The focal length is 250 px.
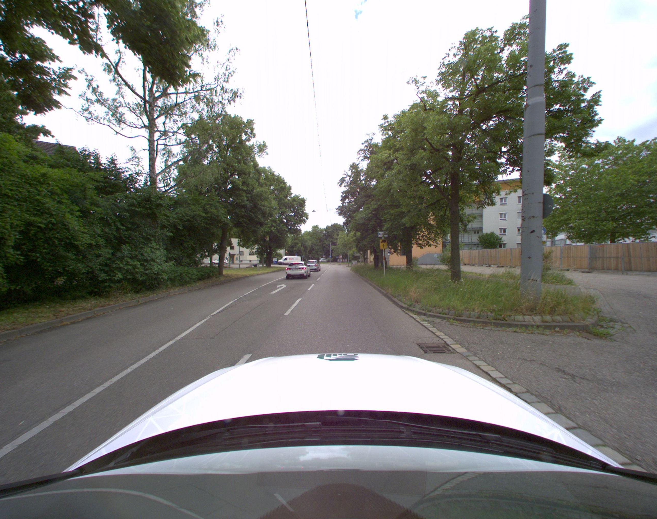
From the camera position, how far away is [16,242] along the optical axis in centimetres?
636

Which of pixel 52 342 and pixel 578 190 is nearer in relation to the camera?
pixel 52 342

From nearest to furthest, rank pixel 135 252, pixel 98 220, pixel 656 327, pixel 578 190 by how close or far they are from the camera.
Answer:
pixel 656 327
pixel 98 220
pixel 135 252
pixel 578 190

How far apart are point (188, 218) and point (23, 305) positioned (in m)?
7.74

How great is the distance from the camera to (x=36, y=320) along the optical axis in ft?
20.3

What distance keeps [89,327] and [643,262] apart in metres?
28.4

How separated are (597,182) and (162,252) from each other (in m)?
38.1

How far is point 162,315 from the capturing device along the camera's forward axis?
7.45m

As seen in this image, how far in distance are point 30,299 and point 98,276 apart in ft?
6.35

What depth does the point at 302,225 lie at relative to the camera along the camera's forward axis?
137 feet

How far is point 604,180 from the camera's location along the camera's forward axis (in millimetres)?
23707

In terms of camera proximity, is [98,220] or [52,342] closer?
[52,342]

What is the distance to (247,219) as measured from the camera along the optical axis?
19657 millimetres

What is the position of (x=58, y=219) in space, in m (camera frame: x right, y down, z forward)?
(-7.39, -1.09, 7.01)

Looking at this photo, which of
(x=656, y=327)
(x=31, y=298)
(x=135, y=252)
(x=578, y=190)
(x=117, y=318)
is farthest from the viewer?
(x=578, y=190)

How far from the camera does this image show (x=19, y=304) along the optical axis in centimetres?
773

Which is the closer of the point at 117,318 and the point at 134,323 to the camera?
the point at 134,323

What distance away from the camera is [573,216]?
2504cm

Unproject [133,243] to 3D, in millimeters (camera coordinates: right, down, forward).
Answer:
(-8118, -662, 10556)

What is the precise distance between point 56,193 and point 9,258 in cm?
194

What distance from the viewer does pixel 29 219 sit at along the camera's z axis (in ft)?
21.2

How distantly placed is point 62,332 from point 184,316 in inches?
95.4

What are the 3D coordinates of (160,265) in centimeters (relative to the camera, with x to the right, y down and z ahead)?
(-766, 27, 1158)
